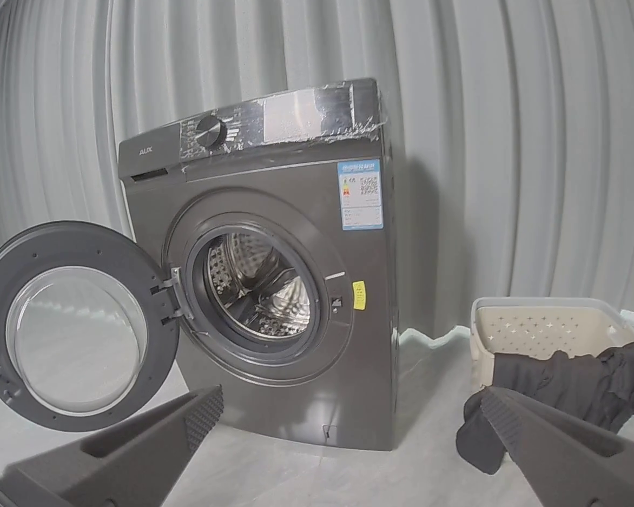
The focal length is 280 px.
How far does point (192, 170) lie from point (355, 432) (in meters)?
0.687

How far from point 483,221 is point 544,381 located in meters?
0.647

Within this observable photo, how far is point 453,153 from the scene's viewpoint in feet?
2.784

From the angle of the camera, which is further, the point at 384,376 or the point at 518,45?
the point at 518,45

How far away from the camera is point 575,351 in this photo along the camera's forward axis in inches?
22.06

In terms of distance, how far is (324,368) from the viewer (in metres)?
0.578

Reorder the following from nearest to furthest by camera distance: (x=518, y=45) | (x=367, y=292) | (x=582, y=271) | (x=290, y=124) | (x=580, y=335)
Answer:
(x=290, y=124)
(x=367, y=292)
(x=580, y=335)
(x=518, y=45)
(x=582, y=271)

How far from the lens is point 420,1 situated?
0.691 meters

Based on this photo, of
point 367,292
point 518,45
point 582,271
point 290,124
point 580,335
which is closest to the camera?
point 290,124

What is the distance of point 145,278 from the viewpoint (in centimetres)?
56.2

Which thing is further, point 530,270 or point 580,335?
point 530,270

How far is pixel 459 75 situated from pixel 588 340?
3.036ft

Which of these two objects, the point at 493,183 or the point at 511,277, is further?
the point at 511,277

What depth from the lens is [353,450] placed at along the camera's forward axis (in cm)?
66.0

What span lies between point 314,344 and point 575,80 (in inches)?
47.71

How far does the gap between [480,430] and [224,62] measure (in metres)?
1.381

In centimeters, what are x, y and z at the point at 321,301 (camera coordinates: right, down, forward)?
(0.7, 9.2, 53.4)

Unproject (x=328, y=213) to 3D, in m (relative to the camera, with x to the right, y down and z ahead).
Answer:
(0.018, -0.066, 0.465)

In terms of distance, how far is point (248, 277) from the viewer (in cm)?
93.6

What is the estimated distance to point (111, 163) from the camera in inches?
46.72

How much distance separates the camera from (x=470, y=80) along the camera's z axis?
2.566 ft

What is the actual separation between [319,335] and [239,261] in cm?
45.4

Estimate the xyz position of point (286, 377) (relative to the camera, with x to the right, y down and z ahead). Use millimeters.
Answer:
(-72, 284, 616)
